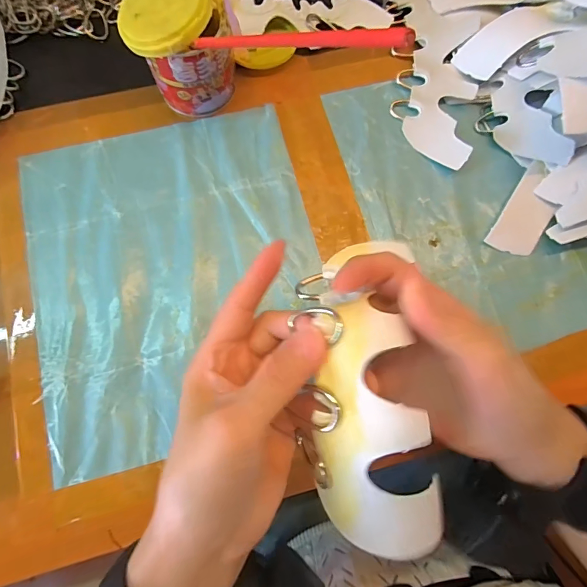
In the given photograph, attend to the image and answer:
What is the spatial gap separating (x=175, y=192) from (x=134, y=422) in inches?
6.77

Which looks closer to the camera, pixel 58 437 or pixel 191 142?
pixel 58 437

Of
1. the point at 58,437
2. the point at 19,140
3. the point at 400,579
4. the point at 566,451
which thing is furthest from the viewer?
the point at 400,579

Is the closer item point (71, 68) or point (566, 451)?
point (566, 451)

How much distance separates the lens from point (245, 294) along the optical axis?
20.7 cm

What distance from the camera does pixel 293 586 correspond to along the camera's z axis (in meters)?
0.217

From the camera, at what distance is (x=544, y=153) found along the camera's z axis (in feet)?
0.985

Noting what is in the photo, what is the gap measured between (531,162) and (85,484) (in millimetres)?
403

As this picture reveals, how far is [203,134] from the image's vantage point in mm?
313

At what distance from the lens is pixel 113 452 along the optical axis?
0.278 meters

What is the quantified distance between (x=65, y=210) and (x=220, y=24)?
18.1 centimetres

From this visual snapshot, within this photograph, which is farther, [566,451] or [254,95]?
[254,95]

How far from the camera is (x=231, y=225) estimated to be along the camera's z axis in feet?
0.996

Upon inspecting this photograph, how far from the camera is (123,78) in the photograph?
336mm

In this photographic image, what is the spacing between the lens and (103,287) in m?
0.292

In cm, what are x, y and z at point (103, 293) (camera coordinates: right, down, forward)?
(-14.1, -0.2, 29.2)

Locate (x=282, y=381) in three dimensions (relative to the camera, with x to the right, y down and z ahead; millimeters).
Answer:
(-5, 38, 180)

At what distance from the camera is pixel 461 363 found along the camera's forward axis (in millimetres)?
185

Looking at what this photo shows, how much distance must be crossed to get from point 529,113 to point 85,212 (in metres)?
0.358

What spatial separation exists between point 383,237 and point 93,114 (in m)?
0.262

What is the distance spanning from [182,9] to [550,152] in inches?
11.34

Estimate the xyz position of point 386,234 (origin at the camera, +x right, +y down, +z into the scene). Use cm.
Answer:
(7.2, -4.8, 30.5)

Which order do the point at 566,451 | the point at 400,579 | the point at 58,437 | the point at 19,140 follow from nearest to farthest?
1. the point at 566,451
2. the point at 58,437
3. the point at 19,140
4. the point at 400,579
